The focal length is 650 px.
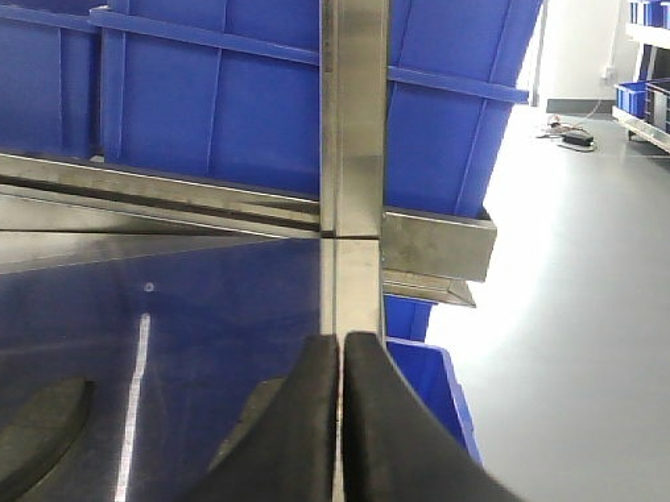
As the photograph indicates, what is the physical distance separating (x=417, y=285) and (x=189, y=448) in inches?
17.62

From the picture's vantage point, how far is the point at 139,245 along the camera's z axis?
0.648 metres

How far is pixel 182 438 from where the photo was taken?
38.3cm

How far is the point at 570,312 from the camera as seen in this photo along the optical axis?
7.970ft

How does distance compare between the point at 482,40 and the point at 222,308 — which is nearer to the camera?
the point at 222,308

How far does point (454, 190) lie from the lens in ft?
2.491

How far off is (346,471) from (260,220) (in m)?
0.607

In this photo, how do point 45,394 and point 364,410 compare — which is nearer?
point 364,410

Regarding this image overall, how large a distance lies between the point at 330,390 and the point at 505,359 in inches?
84.78

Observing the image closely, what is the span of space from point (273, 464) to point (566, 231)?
3.271 metres

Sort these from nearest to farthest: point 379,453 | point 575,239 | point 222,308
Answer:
point 379,453 → point 222,308 → point 575,239

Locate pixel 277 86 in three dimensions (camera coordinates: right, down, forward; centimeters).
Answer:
(-6.2, -17.9, 70.4)

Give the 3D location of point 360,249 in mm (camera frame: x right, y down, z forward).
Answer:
(26, -1, 639)

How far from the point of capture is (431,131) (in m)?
0.730

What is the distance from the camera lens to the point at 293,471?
75mm

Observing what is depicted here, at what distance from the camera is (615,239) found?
3.064 m

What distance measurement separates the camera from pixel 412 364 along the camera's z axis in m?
1.332

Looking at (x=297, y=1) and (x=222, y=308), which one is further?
(x=297, y=1)

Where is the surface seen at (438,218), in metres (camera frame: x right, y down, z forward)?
(0.118, -0.037, 0.738)

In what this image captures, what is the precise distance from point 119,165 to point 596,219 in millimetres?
3001

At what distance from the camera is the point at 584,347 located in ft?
7.263

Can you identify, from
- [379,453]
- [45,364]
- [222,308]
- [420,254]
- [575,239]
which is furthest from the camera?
[575,239]

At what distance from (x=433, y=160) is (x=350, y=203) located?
0.457 feet
